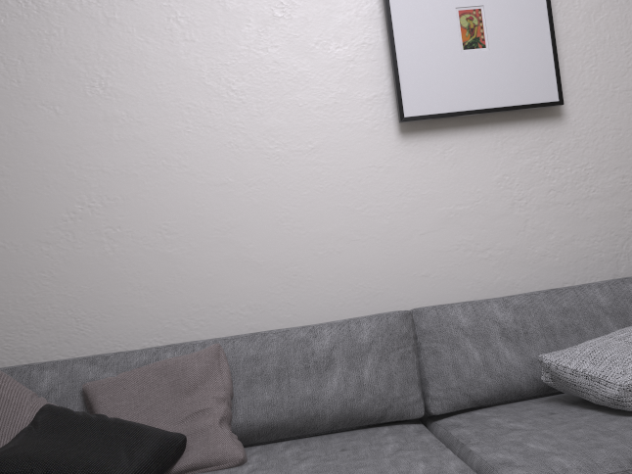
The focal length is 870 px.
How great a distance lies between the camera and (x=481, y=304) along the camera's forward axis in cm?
264

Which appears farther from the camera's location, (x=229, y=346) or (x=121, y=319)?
(x=121, y=319)

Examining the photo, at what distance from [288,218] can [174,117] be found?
0.49 m

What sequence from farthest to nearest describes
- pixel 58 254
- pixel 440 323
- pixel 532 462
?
pixel 58 254 > pixel 440 323 > pixel 532 462

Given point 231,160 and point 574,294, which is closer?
point 574,294

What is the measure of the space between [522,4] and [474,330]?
1.14m

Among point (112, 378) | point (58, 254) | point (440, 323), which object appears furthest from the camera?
point (58, 254)

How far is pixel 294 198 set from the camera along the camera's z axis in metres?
2.89

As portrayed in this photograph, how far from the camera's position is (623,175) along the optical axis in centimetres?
299

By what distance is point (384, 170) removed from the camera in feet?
9.57

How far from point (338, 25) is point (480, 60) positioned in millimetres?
494

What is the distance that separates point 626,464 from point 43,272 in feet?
6.10

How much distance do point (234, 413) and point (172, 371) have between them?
209 mm

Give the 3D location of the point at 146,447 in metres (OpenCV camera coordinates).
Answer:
(-0.41, 0.50, 2.13)

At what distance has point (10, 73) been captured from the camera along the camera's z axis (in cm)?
282

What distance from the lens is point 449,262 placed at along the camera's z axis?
293cm

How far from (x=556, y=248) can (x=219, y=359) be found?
4.10 ft

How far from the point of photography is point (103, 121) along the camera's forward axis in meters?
2.84

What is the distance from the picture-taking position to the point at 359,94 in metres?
2.91

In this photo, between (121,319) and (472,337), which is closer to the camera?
(472,337)

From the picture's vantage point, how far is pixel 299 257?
2.89 metres

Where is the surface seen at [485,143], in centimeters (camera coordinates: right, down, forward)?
(58, -32, 295)

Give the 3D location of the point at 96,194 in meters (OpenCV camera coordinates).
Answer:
(-0.70, -0.14, 2.83)
